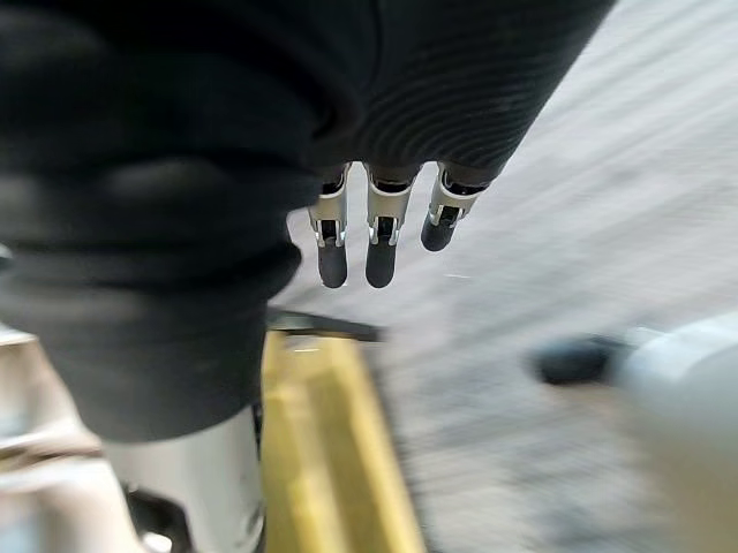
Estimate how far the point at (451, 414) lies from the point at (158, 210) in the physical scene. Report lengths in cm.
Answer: 57
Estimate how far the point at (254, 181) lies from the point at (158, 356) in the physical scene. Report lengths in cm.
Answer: 3
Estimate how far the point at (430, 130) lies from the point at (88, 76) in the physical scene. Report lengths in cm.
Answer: 5
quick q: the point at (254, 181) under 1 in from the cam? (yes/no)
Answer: No
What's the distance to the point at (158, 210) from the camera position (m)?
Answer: 0.04
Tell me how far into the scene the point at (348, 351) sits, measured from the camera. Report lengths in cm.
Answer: 55
